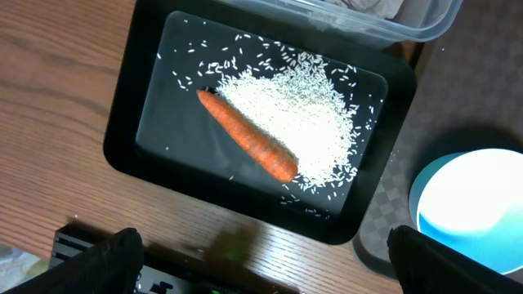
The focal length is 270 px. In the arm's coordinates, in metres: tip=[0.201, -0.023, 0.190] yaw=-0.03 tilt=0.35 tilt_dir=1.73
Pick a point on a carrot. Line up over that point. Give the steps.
Carrot: at (265, 151)
Spot straight below the gripper: (274, 161)
Offset right in the image ≈ -0.008 m
Offset up in the image ≈ 0.010 m
Image right, in the arm's axes = (cos(yaw), sin(yaw)) = (cos(-0.03), sin(-0.03)) = (1.000, -0.030)
Image up, in the arm's axes = (-sin(yaw), cos(yaw)) = (0.030, 1.000)
Move = offset right × image right + offset up × image up = -0.008 × (1.000, -0.030) + 0.010 × (0.030, 1.000) = (-0.008, 0.010) m
Target = tip + move = (0.201, -0.023) + (-0.008, 0.010) = (0.193, -0.013) m
Length of the move = √((-0.008)² + 0.010²) = 0.013 m
Lined up already (within 0.02 m)? 0.013 < 0.02, so yes
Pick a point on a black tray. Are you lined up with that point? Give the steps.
Black tray: at (178, 167)
Spot straight below the gripper: (274, 161)
Offset right in the image ≈ -0.110 m
Offset up in the image ≈ -0.015 m
Image right, in the arm's axes = (cos(yaw), sin(yaw)) = (cos(-0.03), sin(-0.03)) = (1.000, -0.030)
Image up, in the arm's axes = (-sin(yaw), cos(yaw)) = (0.030, 1.000)
Move = offset right × image right + offset up × image up = -0.110 × (1.000, -0.030) + (-0.015) × (0.030, 1.000) = (-0.110, -0.012) m
Target = tip + move = (0.201, -0.023) + (-0.110, -0.012) = (0.091, -0.035) m
Length of the move = √((-0.110)² + (-0.012)²) = 0.111 m
Lined up (within 0.02 m)? 0.111 ≥ 0.02, so no
